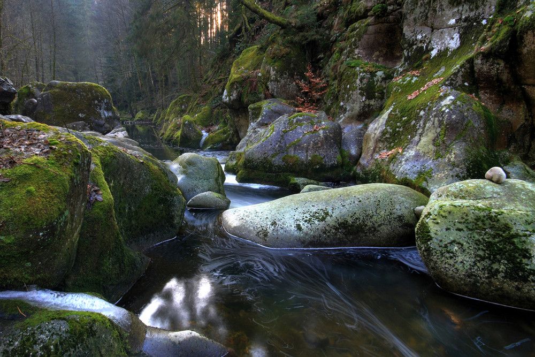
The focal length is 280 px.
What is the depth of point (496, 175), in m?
4.03
